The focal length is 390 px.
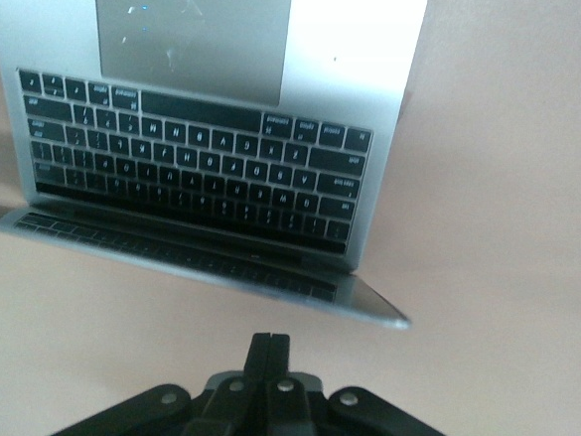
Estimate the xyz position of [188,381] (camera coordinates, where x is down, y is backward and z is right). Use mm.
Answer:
(176, -413, -110)

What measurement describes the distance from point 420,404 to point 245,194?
0.900ft

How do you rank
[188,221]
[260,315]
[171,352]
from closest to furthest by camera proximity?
[188,221] → [260,315] → [171,352]

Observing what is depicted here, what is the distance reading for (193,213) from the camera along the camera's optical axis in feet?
1.029

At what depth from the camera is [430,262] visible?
0.312 metres

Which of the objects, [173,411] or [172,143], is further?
[172,143]

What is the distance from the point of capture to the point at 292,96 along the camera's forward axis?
10.41 inches

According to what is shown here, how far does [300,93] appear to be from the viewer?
0.263 meters

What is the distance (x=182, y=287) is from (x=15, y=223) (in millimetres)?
143

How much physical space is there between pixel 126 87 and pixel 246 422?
0.253 metres

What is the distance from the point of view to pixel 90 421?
101mm

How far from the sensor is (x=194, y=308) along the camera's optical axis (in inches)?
14.55

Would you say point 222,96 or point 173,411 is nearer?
point 173,411

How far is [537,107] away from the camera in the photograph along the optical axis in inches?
9.92

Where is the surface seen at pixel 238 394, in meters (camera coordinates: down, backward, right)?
(0.052, -0.113, -0.015)

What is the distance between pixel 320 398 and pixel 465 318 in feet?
0.840

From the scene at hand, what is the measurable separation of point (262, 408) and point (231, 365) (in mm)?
288

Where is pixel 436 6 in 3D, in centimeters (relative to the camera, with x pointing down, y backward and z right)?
(-13.3, -23.8, 9.2)

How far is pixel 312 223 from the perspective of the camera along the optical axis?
303 millimetres

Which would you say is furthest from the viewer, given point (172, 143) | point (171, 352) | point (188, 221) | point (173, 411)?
point (171, 352)

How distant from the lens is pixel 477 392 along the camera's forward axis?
1.183 feet

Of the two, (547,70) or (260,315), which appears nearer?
(547,70)

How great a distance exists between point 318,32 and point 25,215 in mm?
282
